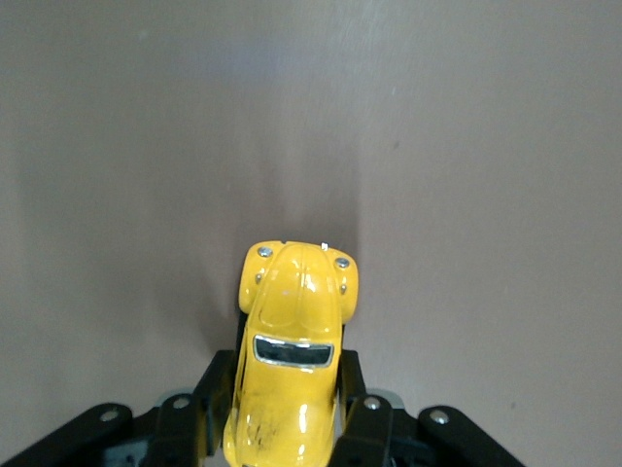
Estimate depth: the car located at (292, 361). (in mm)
132 millimetres

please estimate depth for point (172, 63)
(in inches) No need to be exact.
6 inches

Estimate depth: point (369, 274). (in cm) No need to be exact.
17 centimetres

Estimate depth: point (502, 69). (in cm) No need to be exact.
16 centimetres

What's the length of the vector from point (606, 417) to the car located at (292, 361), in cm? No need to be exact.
17 centimetres

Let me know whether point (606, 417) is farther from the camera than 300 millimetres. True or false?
false

